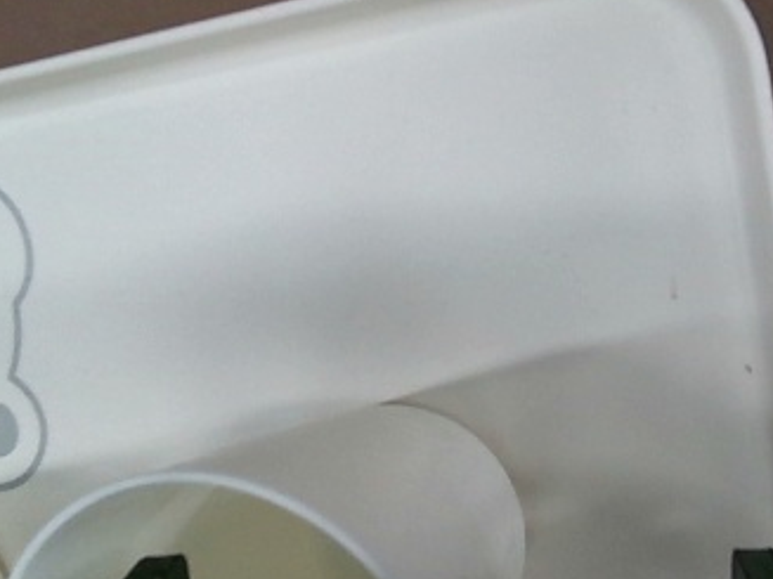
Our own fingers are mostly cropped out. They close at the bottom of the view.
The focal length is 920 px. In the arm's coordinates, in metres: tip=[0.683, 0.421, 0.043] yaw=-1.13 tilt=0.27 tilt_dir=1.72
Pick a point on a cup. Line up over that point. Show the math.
Cup: at (355, 542)
Spot straight below the gripper: (471, 552)
Offset right in the image ≈ -0.004 m
Offset up in the image ≈ 0.017 m
Image right, in the arm's axes = (cos(yaw), sin(yaw)) = (cos(-1.13), sin(-1.13)) = (0.427, -0.904)
Image up, in the arm's axes = (-sin(yaw), cos(yaw)) = (0.904, 0.427)
Move = offset right × image right + offset up × image up = -0.004 × (0.427, -0.904) + 0.017 × (0.904, 0.427) = (0.014, 0.011) m
Goal = tip + move = (0.683, 0.421) + (0.014, 0.011) = (0.697, 0.432) m
Length of the move = √(0.014² + 0.011²) = 0.018 m
Lined up to begin with (within 0.02 m)? 0.018 < 0.02, so yes
